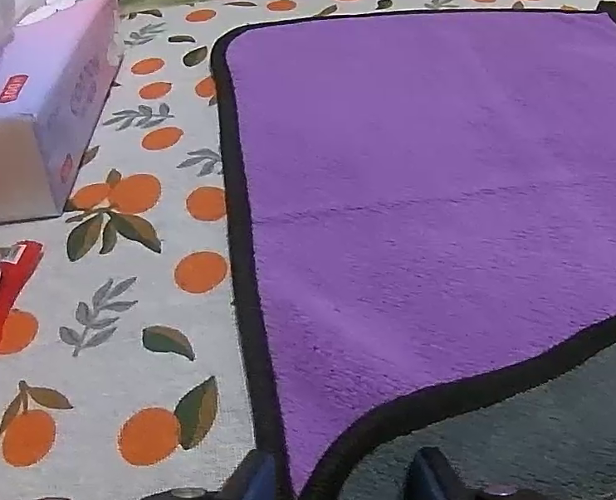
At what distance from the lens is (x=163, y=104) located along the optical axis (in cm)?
32.4

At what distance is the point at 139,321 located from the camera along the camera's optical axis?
0.712ft

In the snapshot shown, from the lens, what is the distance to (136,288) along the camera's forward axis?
0.228 m

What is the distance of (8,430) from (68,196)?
12.3 centimetres

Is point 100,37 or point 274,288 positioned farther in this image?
point 100,37

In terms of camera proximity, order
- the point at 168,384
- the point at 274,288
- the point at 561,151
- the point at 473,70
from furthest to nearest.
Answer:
the point at 473,70 > the point at 561,151 > the point at 274,288 > the point at 168,384

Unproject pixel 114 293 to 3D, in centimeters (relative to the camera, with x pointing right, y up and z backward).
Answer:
(-7.4, -1.5, -22.7)

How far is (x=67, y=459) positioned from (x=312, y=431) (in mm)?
79

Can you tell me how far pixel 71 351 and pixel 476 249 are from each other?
0.155 metres

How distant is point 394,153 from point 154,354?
0.458 feet

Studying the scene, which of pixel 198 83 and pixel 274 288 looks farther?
pixel 198 83

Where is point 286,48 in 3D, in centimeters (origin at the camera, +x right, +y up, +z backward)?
(-1.4, 12.0, -35.5)

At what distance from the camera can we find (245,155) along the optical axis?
0.278m

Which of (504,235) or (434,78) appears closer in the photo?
(504,235)

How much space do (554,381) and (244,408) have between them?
96mm

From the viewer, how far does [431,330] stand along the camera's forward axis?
205mm

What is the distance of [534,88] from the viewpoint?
320 millimetres

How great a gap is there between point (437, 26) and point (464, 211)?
0.184m

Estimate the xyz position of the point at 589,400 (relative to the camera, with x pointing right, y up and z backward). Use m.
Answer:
(0.081, -0.042, -0.162)

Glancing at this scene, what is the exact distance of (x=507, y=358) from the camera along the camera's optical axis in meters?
0.195

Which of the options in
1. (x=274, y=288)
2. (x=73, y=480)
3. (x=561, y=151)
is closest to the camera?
(x=73, y=480)

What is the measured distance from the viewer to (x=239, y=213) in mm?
250

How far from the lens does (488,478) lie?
5.77 inches
